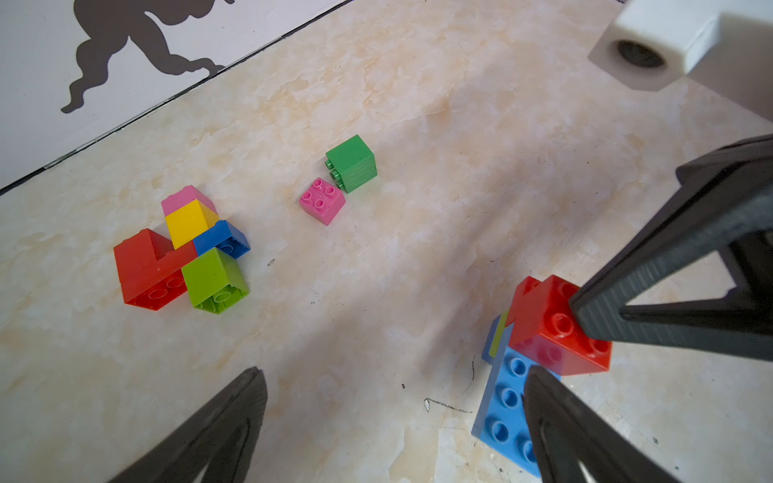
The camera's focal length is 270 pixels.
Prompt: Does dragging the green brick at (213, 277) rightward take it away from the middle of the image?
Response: No.

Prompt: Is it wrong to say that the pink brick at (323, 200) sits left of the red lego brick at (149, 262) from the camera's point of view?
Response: Yes.

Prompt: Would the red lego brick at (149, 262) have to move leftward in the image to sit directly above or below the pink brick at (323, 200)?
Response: No.

